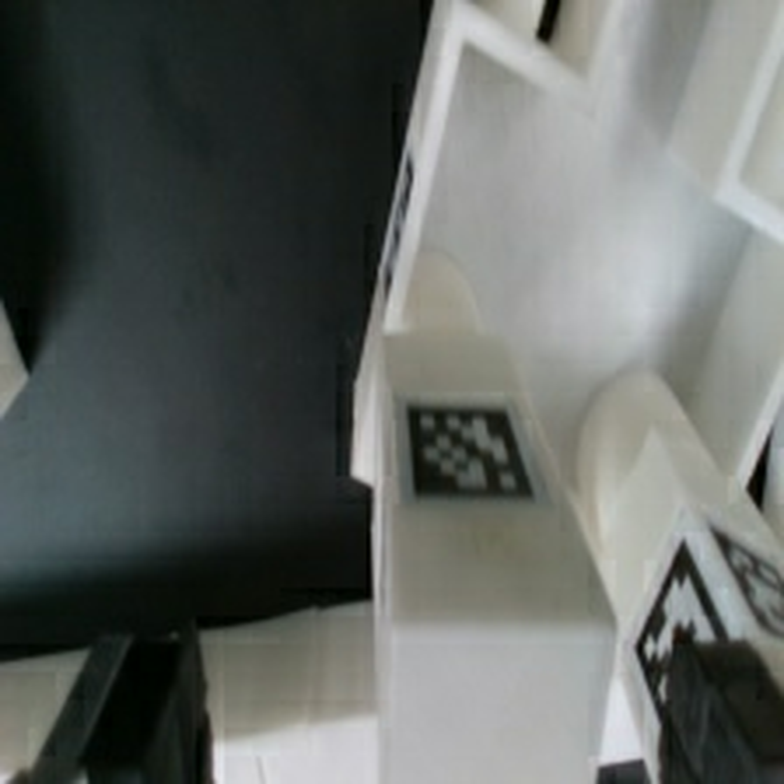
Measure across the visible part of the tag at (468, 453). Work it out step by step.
True span ≈ 1.9 cm
Edge pixels: (411, 453), (519, 453)
Span in pixels = 519 − 411 = 108 px
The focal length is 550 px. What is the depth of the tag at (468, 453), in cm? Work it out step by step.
Depth = focal length × true span / span in pixels = 550 × 1.9 / 108 = 9.7 cm
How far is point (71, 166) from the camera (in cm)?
14.9
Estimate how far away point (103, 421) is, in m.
0.169
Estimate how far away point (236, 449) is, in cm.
17.3
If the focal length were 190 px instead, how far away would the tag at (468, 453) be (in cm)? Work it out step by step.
Depth = focal length × true span / span in pixels = 190 × 1.9 / 108 = 3.3 cm
